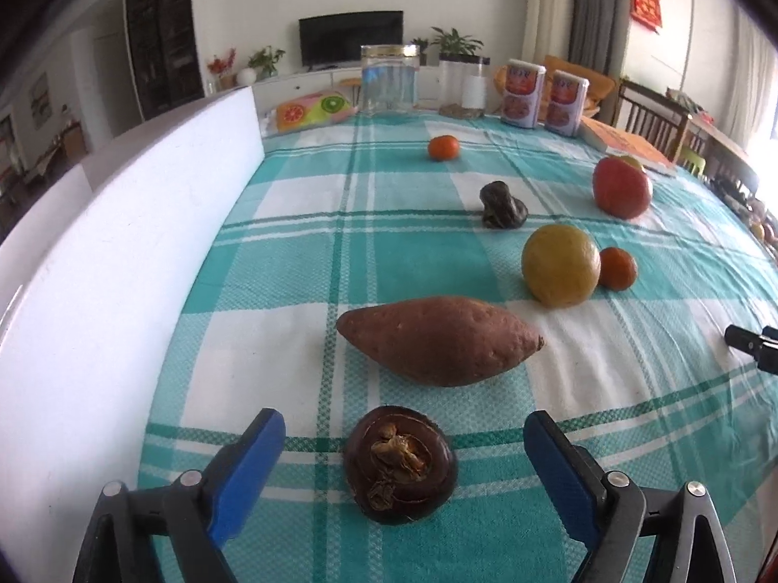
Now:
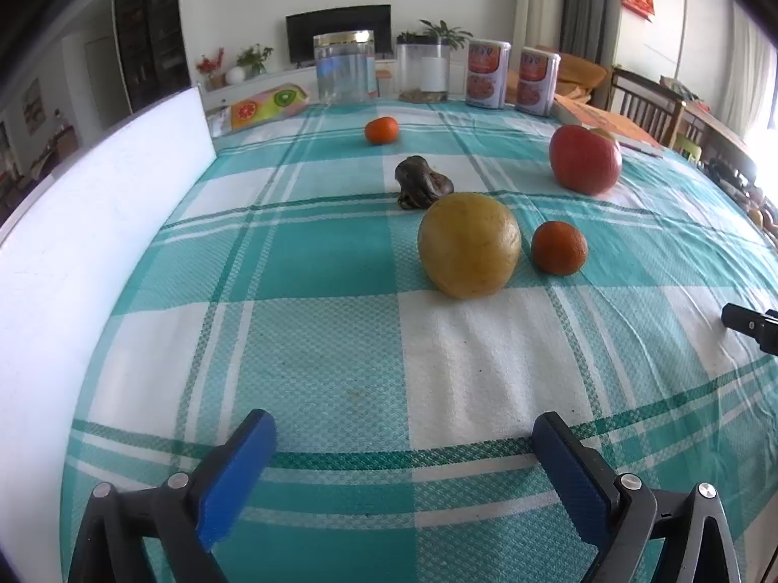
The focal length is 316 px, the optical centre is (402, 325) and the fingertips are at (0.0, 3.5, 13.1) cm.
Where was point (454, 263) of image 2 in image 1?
[559, 280]
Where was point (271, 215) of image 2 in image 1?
[363, 223]
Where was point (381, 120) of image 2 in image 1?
[444, 137]
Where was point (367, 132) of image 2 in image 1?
[431, 148]
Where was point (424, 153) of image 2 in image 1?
[486, 173]
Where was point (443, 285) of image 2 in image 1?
[547, 296]
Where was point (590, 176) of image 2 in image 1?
[627, 203]
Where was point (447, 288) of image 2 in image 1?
[549, 299]
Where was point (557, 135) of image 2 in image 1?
[601, 165]
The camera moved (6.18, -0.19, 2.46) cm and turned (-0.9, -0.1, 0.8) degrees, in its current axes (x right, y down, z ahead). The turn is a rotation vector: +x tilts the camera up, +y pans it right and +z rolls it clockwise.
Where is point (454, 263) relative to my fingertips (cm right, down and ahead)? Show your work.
Match in image 1: (559, 280)
Lens distortion: too large to triangulate
Estimated depth ~ 12.5 cm
Right of the camera = (x - centre x) * depth / focal length = (454 - 402) * 12.5 / 316 = 2.1 cm
Down from the camera = (y - centre y) * depth / focal length = (263 - 325) * 12.5 / 316 = -2.5 cm
Offset = (right, down, depth) - fingertips = (2.1, -2.5, 12.5) - (0.0, 3.5, 13.1) = (2.1, -6.0, -0.6) cm
Would closing now pinch that exact spot? no
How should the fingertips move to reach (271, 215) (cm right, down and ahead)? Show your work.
Match in image 1: (363, 223)
Lens distortion: too large to triangulate
Estimated depth ~ 19.8 cm
Right of the camera ~ -9.1 cm
Down from the camera ~ -7.7 cm
Offset = (right, down, depth) - fingertips = (-9.1, -7.7, 19.8) - (0.0, 3.5, 13.1) = (-9.1, -11.2, 6.7) cm
Would closing now pinch that exact spot? no
